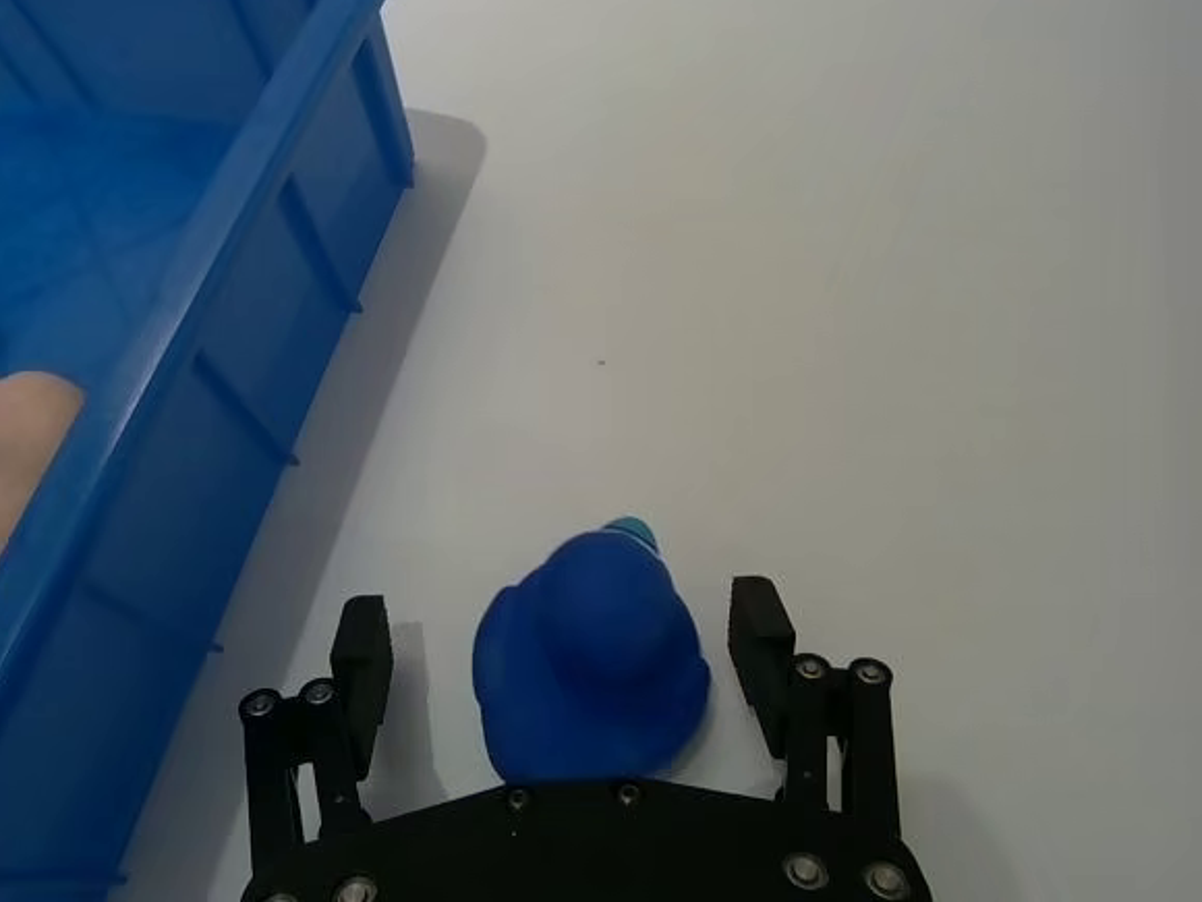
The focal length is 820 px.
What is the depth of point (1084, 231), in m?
0.230
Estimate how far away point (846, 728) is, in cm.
12.8
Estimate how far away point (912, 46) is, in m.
0.269
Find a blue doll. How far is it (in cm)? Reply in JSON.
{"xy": [591, 656], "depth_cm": 14.1}
